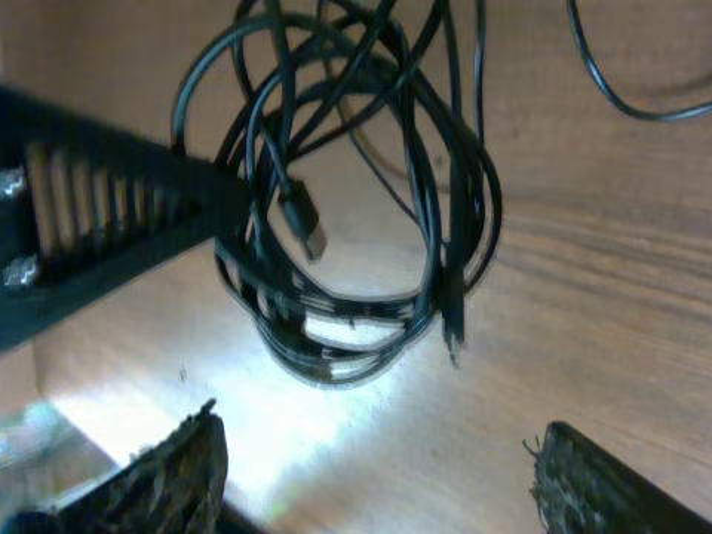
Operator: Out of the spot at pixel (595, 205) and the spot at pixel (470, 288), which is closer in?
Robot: the spot at pixel (595, 205)
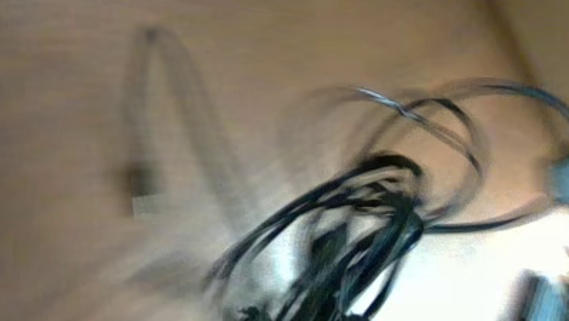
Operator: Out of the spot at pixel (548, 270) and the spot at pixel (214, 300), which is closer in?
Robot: the spot at pixel (214, 300)
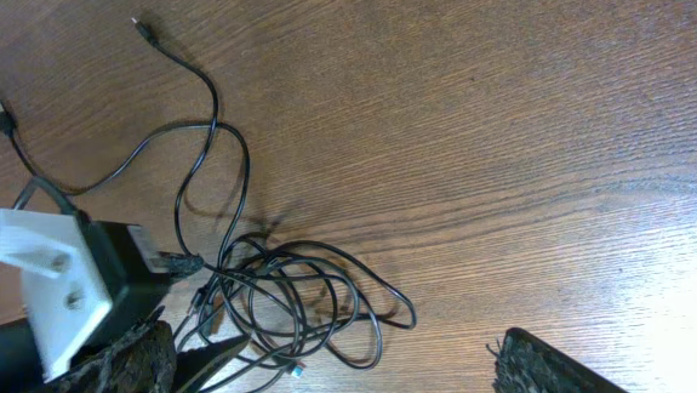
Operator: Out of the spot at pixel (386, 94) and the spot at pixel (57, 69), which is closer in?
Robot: the spot at pixel (386, 94)
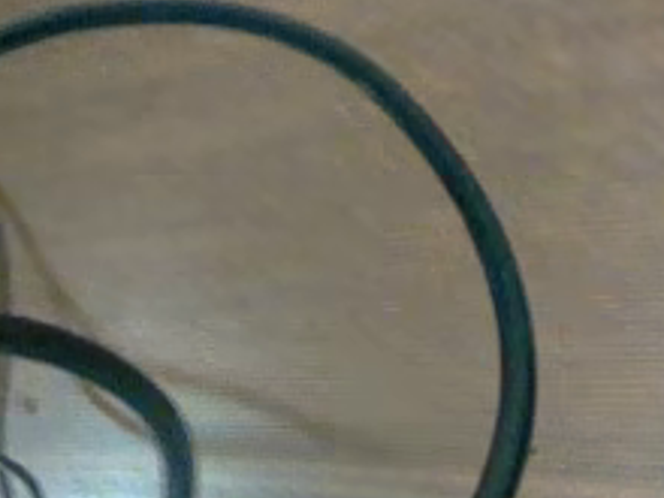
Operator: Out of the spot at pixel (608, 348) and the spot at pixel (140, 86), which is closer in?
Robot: the spot at pixel (608, 348)
